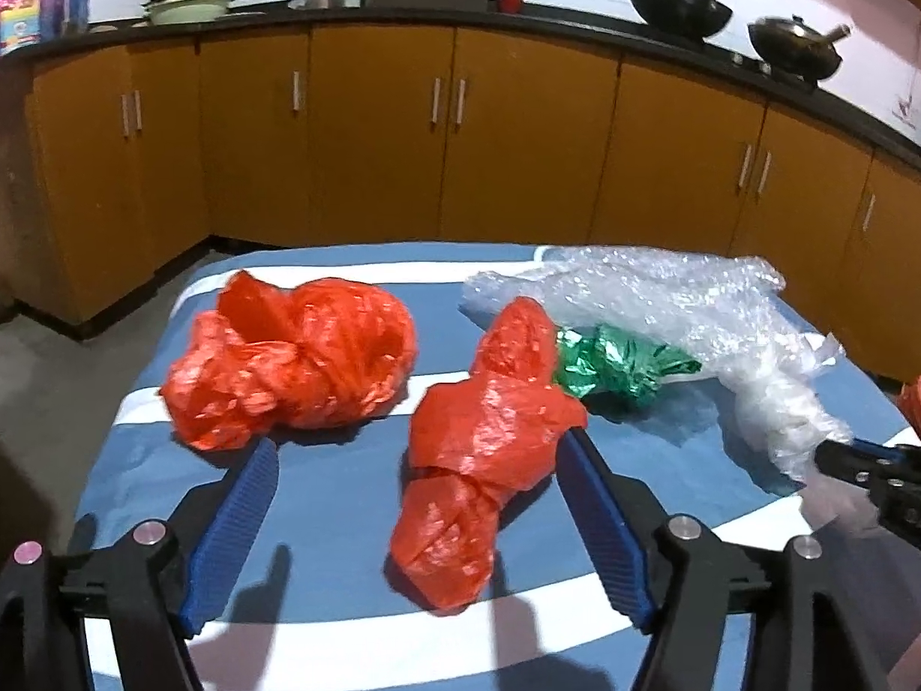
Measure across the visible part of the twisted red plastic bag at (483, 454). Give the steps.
Physical size ≈ 5.2 cm
Endpoints: (414, 412), (534, 486)
Size in pixels = sqrt((534 - 414)^2 + (486 - 412)^2) = 141 px
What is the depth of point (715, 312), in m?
0.191
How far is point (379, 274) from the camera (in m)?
0.346
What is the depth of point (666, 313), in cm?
18.9
